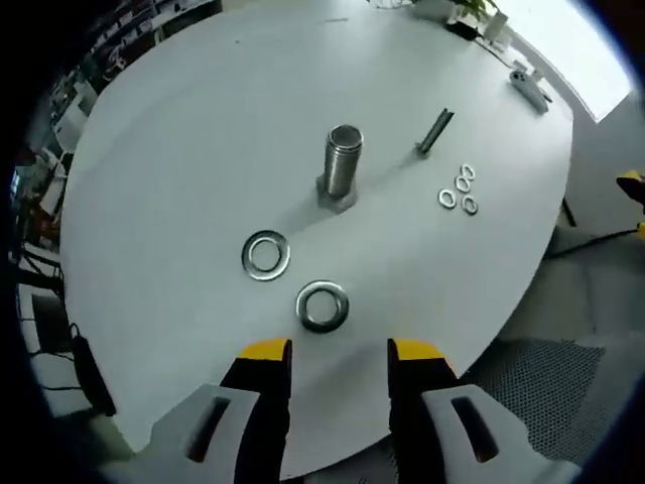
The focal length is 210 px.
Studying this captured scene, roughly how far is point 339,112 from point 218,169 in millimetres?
129

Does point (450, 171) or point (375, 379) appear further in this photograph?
point (450, 171)

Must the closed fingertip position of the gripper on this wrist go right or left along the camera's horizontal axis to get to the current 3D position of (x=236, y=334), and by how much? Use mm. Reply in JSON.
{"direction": "left", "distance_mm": 71}

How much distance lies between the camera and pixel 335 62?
212 millimetres

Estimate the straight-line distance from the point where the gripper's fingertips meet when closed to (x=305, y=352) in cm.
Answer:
3.3

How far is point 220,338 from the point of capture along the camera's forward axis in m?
0.132

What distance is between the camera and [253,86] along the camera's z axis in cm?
19.1

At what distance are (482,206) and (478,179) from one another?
31mm

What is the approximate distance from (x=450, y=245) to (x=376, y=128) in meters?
0.129

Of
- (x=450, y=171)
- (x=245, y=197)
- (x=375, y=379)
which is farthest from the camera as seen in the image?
(x=450, y=171)

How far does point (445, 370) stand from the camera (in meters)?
0.068

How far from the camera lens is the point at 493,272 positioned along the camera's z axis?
15.9 centimetres

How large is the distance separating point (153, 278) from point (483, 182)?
0.336 meters

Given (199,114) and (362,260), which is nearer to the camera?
(362,260)

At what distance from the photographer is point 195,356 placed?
0.414 feet

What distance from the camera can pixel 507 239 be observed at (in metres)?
0.169

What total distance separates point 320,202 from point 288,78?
0.594 ft

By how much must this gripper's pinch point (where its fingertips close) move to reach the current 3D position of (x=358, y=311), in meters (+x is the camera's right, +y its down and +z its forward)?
(0.018, -0.005, 0.021)

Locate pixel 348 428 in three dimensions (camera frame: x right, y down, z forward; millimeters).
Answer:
(9, 143, 123)

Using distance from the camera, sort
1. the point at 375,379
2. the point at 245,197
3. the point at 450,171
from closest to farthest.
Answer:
the point at 375,379 < the point at 245,197 < the point at 450,171

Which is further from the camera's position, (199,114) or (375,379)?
(199,114)

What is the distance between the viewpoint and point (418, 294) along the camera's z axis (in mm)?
151

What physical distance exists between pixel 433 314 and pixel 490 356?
87 mm

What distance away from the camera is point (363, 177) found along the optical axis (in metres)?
0.169

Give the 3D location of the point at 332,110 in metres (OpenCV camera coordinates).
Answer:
(-0.004, -0.137, 0.185)

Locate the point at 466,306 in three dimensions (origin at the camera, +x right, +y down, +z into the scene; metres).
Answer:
(0.109, 0.050, 0.151)

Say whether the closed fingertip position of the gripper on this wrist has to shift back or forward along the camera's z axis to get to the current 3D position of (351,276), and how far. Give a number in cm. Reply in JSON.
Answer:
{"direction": "forward", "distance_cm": 2.6}
